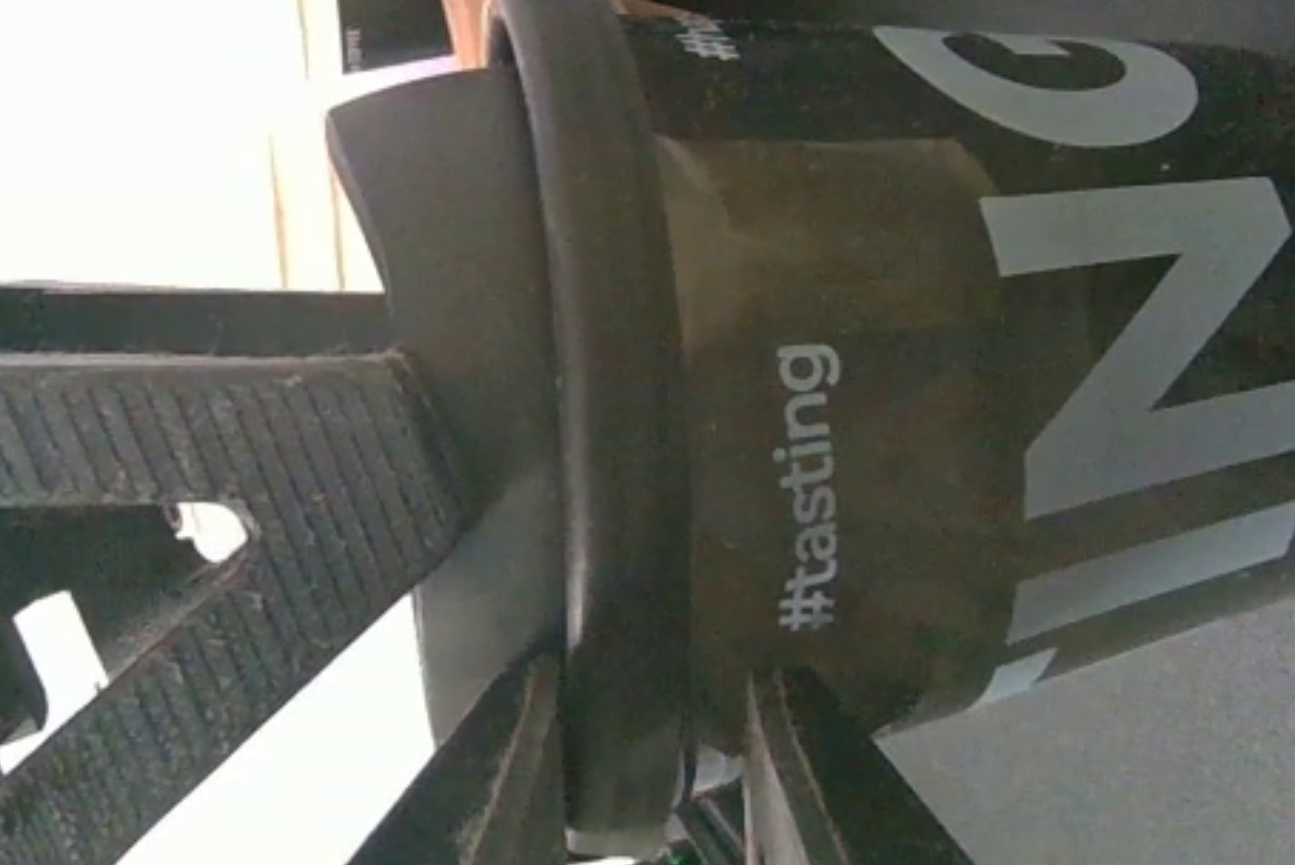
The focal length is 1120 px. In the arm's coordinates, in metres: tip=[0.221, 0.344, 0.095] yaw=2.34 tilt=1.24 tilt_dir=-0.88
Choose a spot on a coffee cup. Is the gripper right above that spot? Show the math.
Coffee cup: pixel (1096, 392)
Where the gripper would land: (659, 726)
Error right in the image: about 0.002 m
Error up in the image: about 0.025 m
Image right, in the arm's axes = (cos(yaw), sin(yaw)) = (cos(2.34), sin(2.34)) = (-0.696, 0.718)
Image up, in the arm's axes = (-sin(yaw), cos(yaw)) = (-0.718, -0.696)
Move = error right * image right + error up * image up = 0.002 * (-0.696, 0.718) + 0.025 * (-0.718, -0.696) = (-0.019, -0.016) m
New position = tip + move = (0.221, 0.344) + (-0.019, -0.016) = (0.202, 0.328) m
Distance to move = sqrt((-0.019)^2 + (-0.016)^2) = 0.025 m
Lined up (within 0.02 m)? 0.025 >= 0.02, so no
